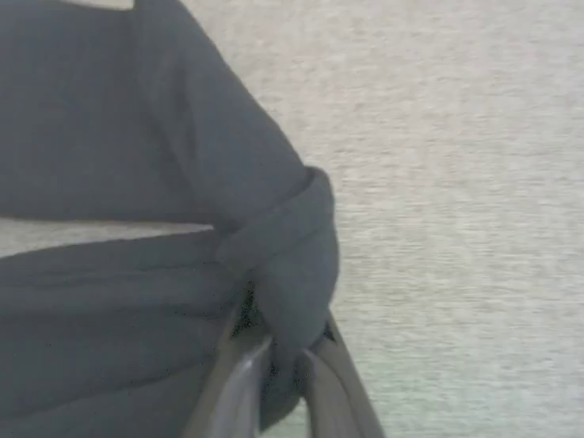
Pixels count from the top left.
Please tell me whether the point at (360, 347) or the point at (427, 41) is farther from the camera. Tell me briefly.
My answer is the point at (427, 41).
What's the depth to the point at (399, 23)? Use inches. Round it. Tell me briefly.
The depth is 7 in.
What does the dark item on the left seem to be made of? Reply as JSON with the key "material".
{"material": "fabric"}
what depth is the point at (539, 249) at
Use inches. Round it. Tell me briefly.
About 5 in from the camera.
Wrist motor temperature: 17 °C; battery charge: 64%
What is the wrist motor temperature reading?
The wrist motor temperature is 17 °C.
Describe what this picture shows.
A dark grey piece of fabric lies folded and bunched on a pale, speckled surface, with the tips of a gripper at the bottom edge.
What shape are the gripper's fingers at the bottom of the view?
Narrow and tapering
